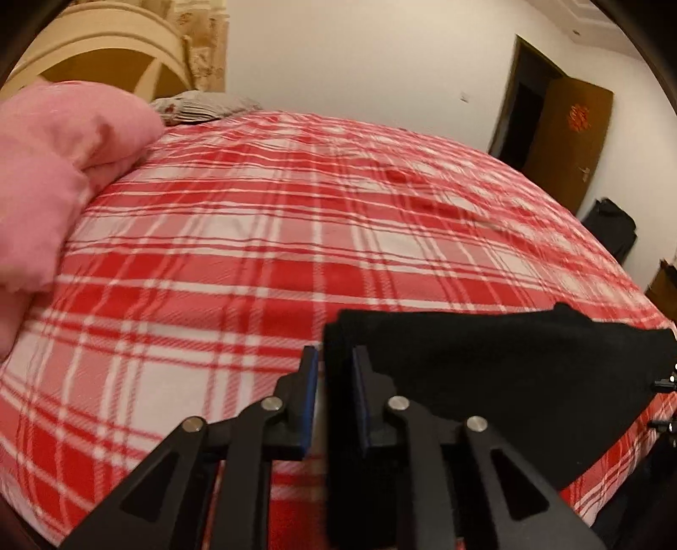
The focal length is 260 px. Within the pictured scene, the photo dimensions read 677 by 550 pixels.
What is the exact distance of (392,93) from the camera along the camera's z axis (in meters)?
1.66

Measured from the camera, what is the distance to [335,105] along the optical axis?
1713mm

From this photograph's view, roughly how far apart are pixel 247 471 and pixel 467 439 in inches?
2.47

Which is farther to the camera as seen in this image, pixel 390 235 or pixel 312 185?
pixel 312 185

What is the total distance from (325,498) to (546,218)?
769mm

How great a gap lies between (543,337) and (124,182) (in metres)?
0.53

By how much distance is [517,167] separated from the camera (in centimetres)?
304.2

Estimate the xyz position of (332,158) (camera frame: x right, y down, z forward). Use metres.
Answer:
(0.003, -0.237, 0.429)

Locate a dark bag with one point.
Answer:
(609,228)

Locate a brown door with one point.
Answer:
(567, 140)

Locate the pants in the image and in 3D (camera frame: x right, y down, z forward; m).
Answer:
(486, 372), at (0.094, 0.051, 0.131)

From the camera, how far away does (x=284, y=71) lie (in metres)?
1.46

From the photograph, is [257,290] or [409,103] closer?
[257,290]

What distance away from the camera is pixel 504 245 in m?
0.30

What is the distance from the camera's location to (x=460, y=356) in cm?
13.5

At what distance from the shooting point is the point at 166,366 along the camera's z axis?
119 mm

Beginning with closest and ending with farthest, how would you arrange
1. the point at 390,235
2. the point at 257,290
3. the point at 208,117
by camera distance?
1. the point at 257,290
2. the point at 390,235
3. the point at 208,117

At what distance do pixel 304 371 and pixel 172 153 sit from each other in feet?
1.67

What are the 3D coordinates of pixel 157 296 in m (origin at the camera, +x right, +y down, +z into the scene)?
(-0.119, 0.005, 0.148)

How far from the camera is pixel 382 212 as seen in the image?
29.1 centimetres
